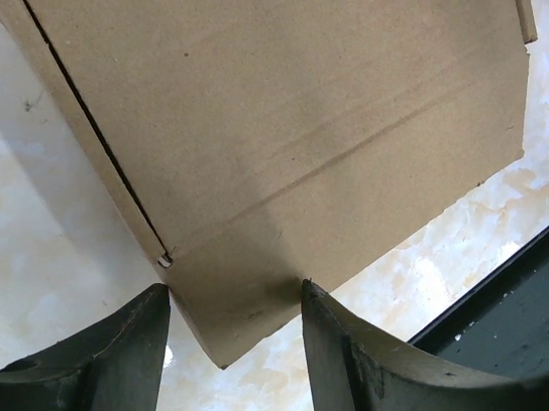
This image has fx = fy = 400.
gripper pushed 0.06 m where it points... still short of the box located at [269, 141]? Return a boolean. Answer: false
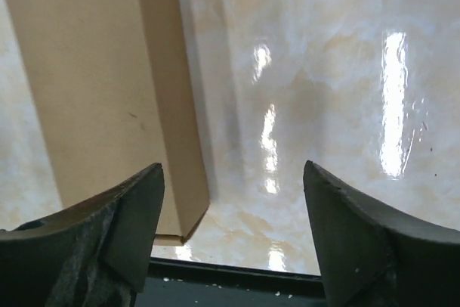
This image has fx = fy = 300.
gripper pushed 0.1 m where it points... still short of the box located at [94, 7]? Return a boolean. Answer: false
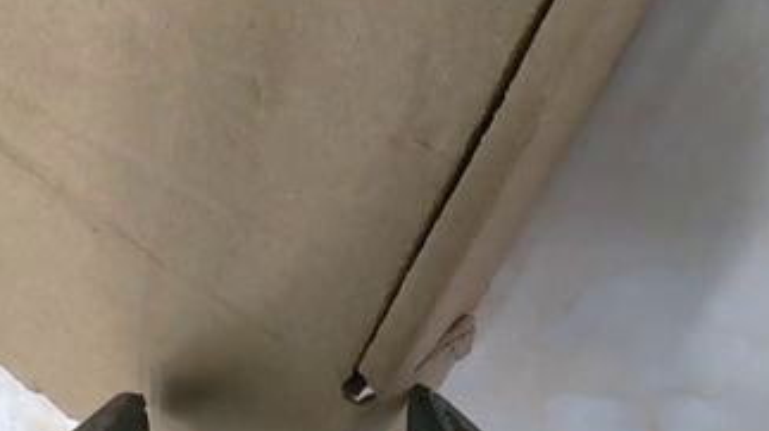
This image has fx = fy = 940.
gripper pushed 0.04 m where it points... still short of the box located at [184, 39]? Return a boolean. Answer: false
